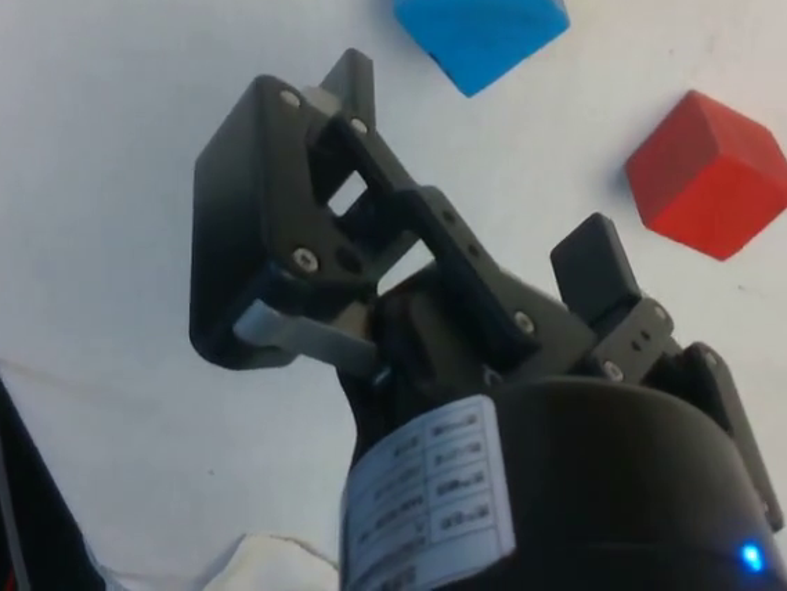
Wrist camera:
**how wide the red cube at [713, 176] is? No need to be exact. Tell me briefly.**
The real width of the red cube at [713, 176] is roughly 7 cm.

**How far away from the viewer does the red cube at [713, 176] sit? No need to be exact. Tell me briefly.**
The camera is separated from the red cube at [713, 176] by 37 cm.

